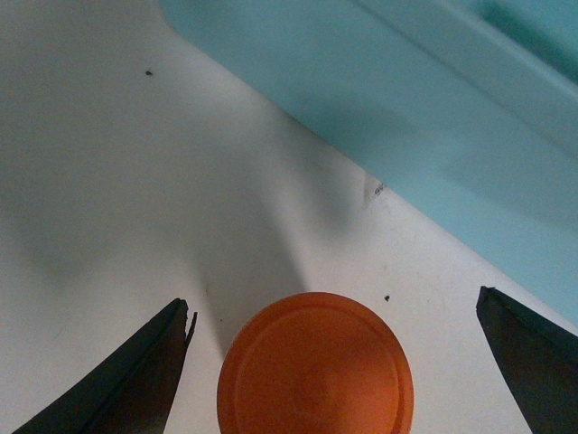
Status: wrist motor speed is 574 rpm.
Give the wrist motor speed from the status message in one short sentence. The wrist motor speed is 574 rpm.
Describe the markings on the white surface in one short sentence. The white surface has a few small dark specks and smudges on it.
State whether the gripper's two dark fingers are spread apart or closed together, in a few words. Spread apart
Which is the closer of the two, the point at [443, 135] or the point at [282, 93]? The point at [443, 135]
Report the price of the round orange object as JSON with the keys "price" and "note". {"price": null, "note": "The price can't be told from the photo."}
whether the point at [259, 166] is farther from the viewer than the orange cylinder located at [315, 371] Yep
